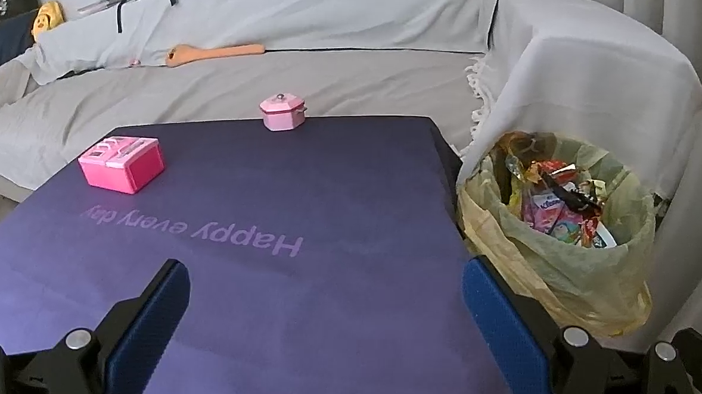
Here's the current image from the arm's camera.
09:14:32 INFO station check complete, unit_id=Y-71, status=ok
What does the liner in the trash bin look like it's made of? Thin plastic
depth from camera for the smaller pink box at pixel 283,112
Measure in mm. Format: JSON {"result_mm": 528}
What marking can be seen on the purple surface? It has the words "Happy everyday" on it, appearing upside down.
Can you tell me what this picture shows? Two small pink boxes sit on a purple-covered surface in front of a cloth-draped sofa, with a bag-lined bin of wrappers to the right and two gripper fingers in the foreground.
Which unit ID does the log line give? The log line gives the unit ID as Y-71.
